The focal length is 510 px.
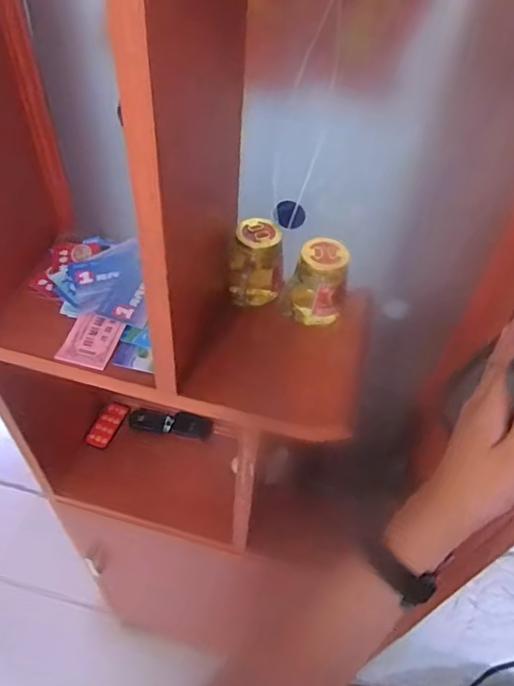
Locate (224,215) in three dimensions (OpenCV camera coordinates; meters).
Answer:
(-0.034, -0.134, 0.535)

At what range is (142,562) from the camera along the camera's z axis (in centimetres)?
108.3

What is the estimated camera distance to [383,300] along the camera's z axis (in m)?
0.592

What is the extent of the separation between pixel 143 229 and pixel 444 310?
0.364 metres

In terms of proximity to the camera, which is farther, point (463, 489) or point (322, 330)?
point (322, 330)

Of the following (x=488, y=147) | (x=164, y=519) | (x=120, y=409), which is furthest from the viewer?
(x=164, y=519)

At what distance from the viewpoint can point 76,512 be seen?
93.9 cm

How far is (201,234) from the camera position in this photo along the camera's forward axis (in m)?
0.529

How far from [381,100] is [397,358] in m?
0.282

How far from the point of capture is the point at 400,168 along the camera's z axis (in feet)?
1.726

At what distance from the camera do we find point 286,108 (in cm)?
52.3

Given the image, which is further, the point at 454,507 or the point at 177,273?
the point at 177,273

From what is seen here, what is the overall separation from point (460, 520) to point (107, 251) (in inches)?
18.80

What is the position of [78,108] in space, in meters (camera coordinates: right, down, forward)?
(-0.196, -0.257, 0.558)

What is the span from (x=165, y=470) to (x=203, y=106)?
2.178ft

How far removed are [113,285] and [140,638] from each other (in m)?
1.345

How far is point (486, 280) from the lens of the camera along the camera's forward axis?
53.3 cm

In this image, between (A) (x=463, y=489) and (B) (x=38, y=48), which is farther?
(B) (x=38, y=48)

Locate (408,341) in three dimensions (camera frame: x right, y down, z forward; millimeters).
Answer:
(178, -2, 597)

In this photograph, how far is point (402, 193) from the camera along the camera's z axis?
0.539m

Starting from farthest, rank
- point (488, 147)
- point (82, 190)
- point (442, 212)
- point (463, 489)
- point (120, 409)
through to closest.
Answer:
point (120, 409), point (82, 190), point (442, 212), point (488, 147), point (463, 489)

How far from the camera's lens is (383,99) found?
487mm

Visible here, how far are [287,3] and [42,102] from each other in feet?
0.882
